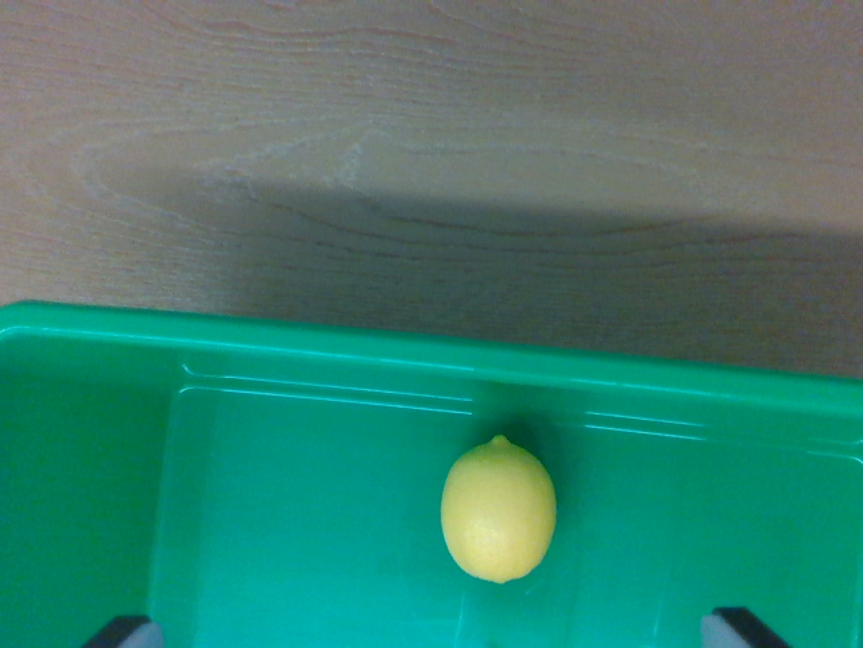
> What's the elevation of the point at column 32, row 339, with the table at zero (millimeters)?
129
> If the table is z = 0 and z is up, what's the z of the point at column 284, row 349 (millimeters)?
130
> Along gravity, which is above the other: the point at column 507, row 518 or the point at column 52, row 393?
point at column 52, row 393
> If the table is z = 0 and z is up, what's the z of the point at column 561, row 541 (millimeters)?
0
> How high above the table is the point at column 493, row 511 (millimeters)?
57
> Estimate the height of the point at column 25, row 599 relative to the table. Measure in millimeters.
98
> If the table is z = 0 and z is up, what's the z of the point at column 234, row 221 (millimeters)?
0
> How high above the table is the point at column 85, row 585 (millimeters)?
59
